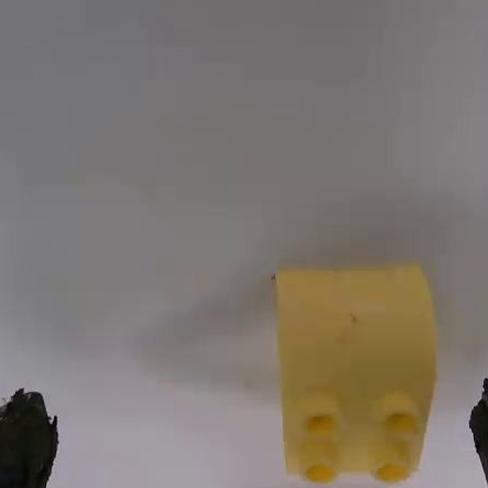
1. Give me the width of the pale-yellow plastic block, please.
about 0.029m
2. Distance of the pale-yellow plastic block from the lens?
about 0.081m
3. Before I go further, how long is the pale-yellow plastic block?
about 0.044m
